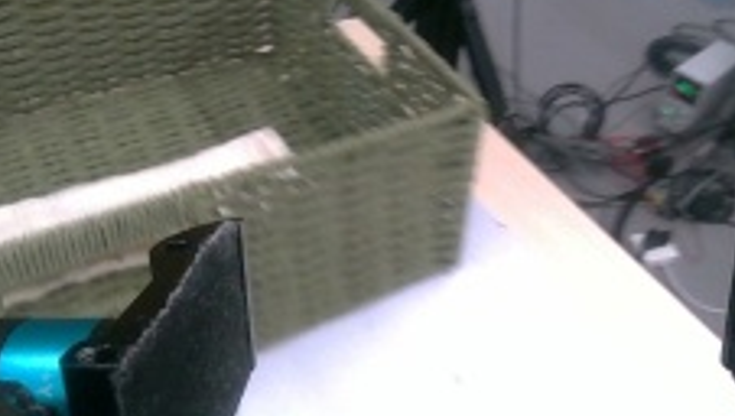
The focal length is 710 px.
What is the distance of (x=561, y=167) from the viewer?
149.5cm

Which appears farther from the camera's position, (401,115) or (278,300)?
(401,115)

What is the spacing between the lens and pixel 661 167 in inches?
58.75

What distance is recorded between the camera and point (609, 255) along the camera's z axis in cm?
44.6

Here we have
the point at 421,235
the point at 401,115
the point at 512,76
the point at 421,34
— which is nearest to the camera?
the point at 421,235

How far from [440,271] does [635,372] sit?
4.87 inches

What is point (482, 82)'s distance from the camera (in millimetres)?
1450

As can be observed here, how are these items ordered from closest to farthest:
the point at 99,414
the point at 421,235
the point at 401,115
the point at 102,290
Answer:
the point at 99,414 → the point at 102,290 → the point at 421,235 → the point at 401,115

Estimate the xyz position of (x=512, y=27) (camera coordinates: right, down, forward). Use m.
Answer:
(0.398, -0.490, 1.921)

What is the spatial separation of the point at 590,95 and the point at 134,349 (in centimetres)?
165.4

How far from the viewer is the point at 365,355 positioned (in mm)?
379

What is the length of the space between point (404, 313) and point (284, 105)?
20.6 centimetres

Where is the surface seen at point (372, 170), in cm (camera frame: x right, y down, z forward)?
(0.3, -1.7, 33.6)

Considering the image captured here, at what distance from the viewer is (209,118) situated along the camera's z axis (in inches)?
20.40

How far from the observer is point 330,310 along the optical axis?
0.387 m

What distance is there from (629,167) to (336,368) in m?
1.276

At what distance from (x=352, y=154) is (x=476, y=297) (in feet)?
0.450

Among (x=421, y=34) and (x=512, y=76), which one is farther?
(x=512, y=76)

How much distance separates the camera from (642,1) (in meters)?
2.069

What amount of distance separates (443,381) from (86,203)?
0.248 meters

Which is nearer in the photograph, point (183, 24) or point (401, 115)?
point (401, 115)

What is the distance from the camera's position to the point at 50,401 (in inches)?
2.85

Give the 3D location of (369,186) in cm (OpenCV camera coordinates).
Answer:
(0.2, -1.0, 34.2)
